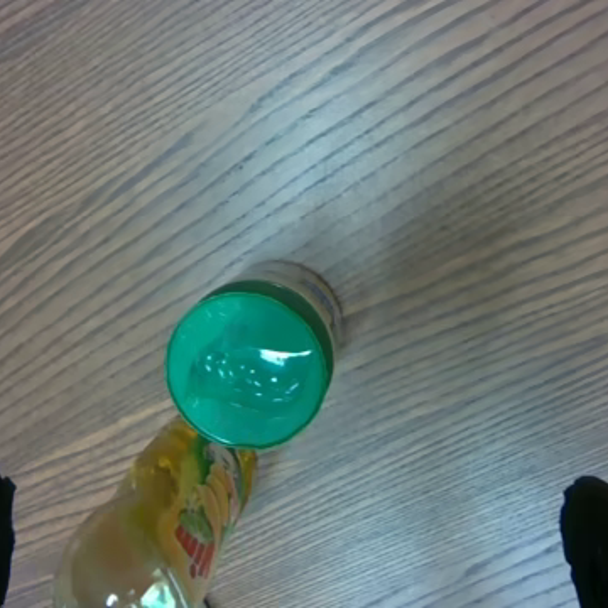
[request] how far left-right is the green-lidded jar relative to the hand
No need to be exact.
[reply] Left 2 cm.
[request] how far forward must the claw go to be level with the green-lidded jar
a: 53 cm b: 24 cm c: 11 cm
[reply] c
